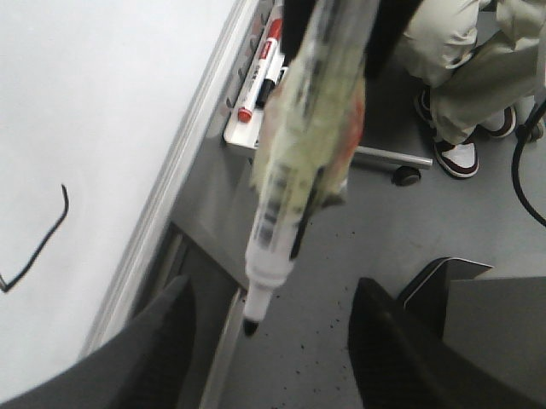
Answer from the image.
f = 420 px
[request] How much do the fingers need to go left or right to get in line with the whiteboard at <101, 74> in centimeters? Reply in plain English.
[reply] It comes to 10.1 cm left.
[request] How deep is the whiteboard at <101, 74> relative to the fingertips, in the gripper's pointing direction in centimeters? Reply in plain English.
[reply] 16.6 cm from the fingertips.
[request] As seen by the hand camera, should the hand move up or down to line up on the whiteboard at <101, 74>? Reply in plain English.
[reply] Up in the wrist-cam view.
